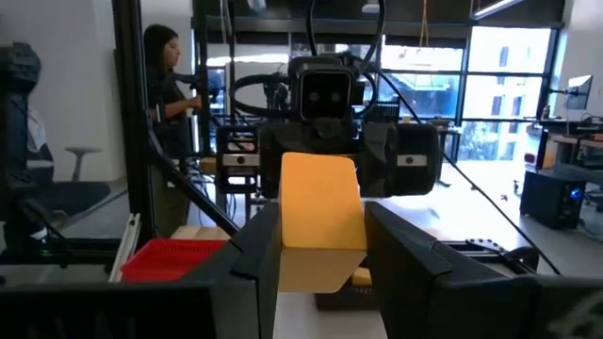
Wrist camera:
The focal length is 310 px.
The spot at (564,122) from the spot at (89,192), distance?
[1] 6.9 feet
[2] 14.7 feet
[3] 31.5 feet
[2] 14.7 feet
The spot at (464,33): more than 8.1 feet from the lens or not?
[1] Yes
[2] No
[1] Yes
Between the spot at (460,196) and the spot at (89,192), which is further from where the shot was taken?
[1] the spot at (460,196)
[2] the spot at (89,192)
[1] the spot at (460,196)
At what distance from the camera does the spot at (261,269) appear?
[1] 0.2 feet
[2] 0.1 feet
[1] 0.2 feet
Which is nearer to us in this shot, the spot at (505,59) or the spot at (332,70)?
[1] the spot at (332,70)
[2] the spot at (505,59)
[1] the spot at (332,70)
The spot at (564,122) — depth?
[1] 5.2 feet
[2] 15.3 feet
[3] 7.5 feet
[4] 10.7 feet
[4] 10.7 feet
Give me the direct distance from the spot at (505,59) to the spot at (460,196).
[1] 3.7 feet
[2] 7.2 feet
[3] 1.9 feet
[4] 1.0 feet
[2] 7.2 feet
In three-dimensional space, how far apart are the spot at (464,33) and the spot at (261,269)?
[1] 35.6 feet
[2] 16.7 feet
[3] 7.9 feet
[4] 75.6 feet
[2] 16.7 feet
